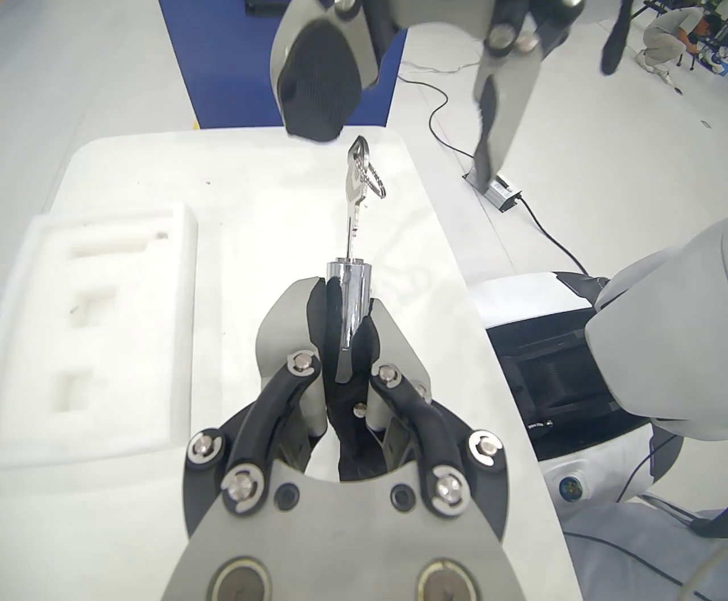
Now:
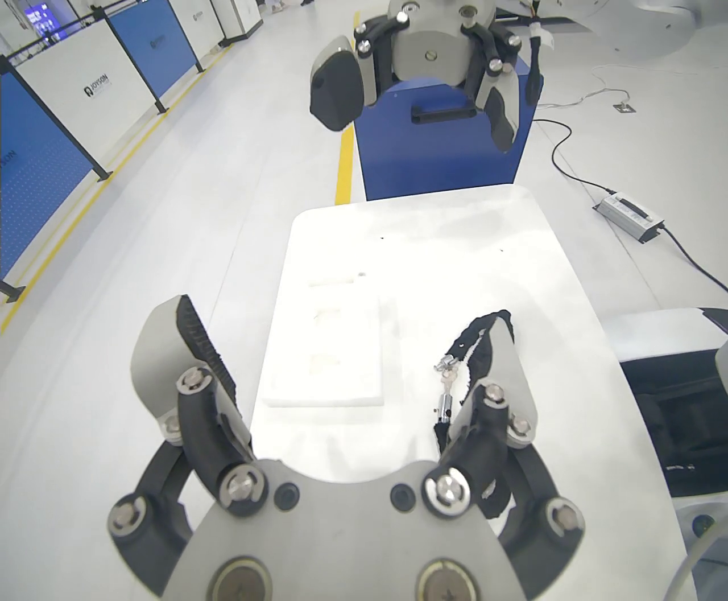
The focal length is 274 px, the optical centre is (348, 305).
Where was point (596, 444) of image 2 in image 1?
hidden
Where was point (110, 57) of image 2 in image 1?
out of view
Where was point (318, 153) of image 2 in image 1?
[170, 83]
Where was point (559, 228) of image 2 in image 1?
[433, 195]
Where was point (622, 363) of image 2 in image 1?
[488, 329]
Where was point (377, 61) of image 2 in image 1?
moved
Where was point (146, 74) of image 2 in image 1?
out of view
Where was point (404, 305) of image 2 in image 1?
[230, 282]
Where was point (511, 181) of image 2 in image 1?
[382, 123]
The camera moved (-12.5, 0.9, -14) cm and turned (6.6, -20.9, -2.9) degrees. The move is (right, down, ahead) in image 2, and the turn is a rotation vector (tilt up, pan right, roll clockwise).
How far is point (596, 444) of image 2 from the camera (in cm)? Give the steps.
Same point in image 1: hidden, so can't triangulate
Estimated depth ~ 35.0 cm
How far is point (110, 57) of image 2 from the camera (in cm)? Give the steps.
Same point in image 1: out of view, so can't triangulate
Estimated depth ~ 258.0 cm
